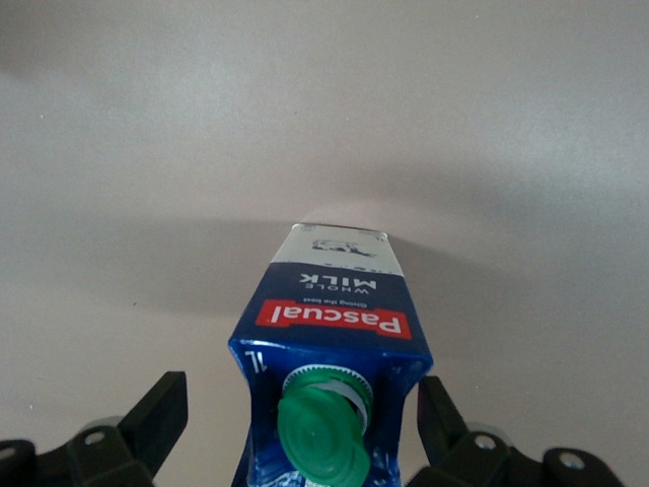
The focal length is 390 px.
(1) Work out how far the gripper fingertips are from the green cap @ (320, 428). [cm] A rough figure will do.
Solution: roughly 5 cm
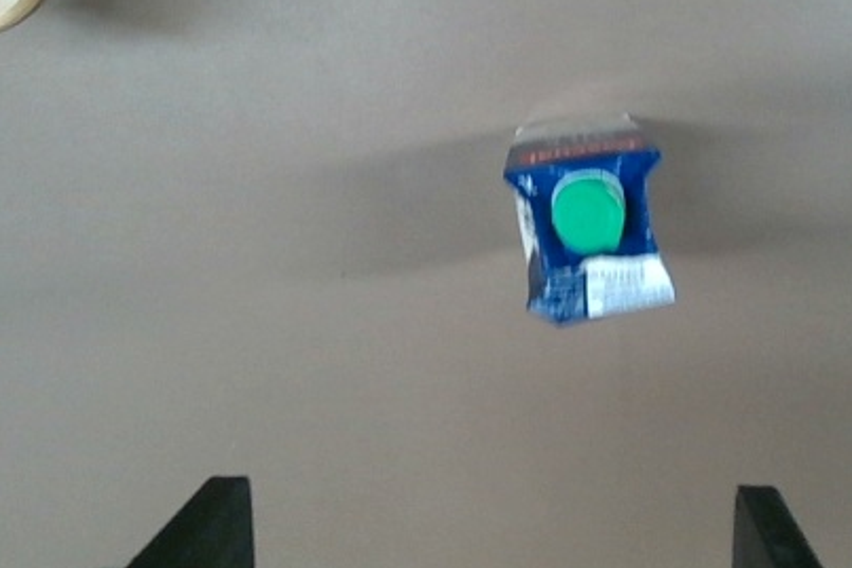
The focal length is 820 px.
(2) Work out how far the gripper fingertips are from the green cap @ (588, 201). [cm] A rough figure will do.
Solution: roughly 20 cm
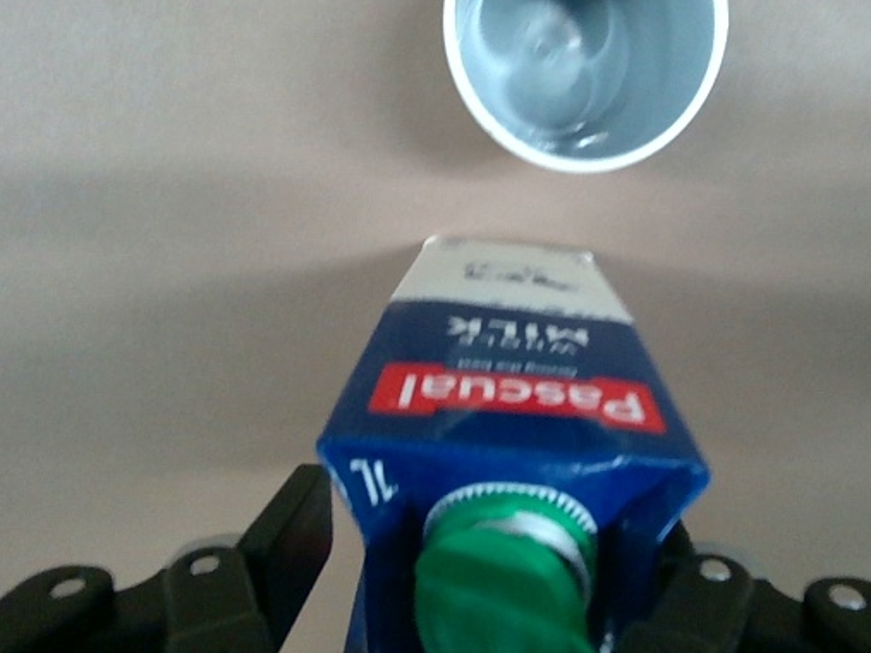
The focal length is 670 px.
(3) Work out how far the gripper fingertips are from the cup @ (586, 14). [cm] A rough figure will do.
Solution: roughly 20 cm
